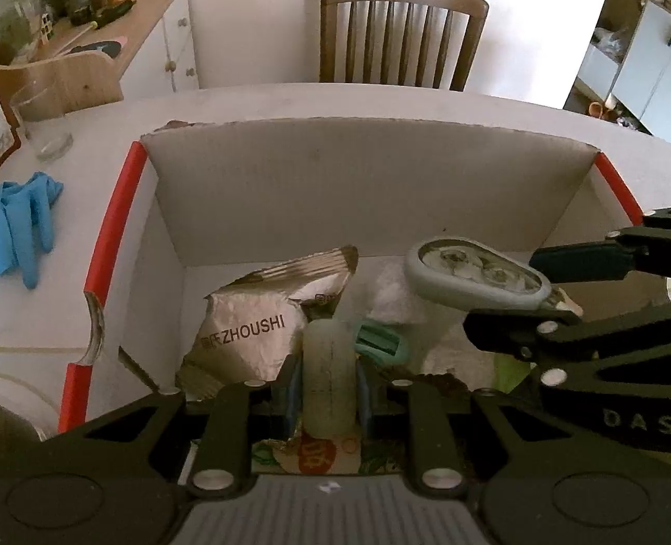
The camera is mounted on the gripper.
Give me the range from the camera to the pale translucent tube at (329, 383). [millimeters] approx. 138 millimeters
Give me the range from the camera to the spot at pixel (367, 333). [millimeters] approx. 215 millimeters
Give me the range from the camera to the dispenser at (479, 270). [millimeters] approx. 183 millimeters
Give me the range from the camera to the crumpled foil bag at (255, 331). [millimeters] approx. 175 millimeters
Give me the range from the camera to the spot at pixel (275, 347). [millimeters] approx. 169 millimeters
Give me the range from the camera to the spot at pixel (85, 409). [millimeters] approx. 102 millimeters
